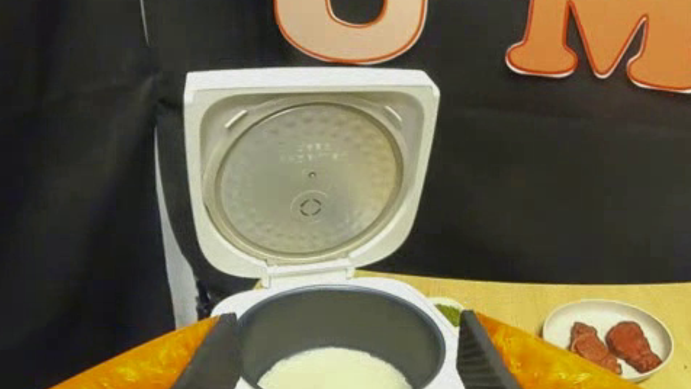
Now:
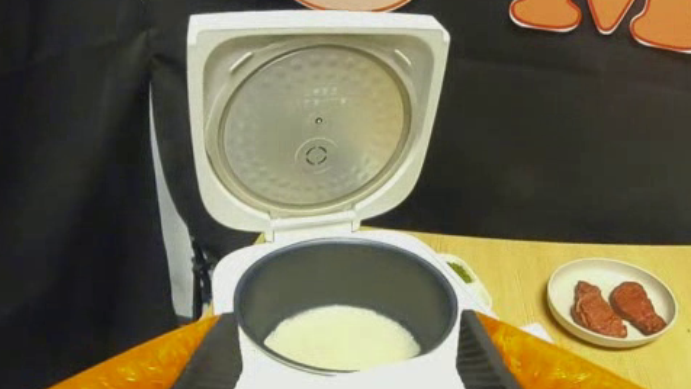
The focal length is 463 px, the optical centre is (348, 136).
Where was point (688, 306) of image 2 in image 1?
[685, 343]
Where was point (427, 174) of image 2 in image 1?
[420, 224]
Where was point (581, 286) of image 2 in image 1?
[577, 327]
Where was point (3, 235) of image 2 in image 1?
[10, 270]
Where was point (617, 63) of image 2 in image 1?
[614, 106]
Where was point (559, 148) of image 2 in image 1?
[556, 191]
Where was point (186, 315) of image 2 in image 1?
hidden
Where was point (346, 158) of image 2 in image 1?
[340, 210]
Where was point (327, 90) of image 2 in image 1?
[320, 145]
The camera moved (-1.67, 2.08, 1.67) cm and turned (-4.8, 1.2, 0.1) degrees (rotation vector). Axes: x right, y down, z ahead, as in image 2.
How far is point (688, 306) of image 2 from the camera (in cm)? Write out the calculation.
Same point in image 1: (685, 343)
Lens distortion: too large to triangulate
Estimated depth ≈ 51.0 cm
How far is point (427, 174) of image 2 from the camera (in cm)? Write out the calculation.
Same point in image 1: (420, 224)
Lens distortion: too large to triangulate
Estimated depth ≈ 80.1 cm
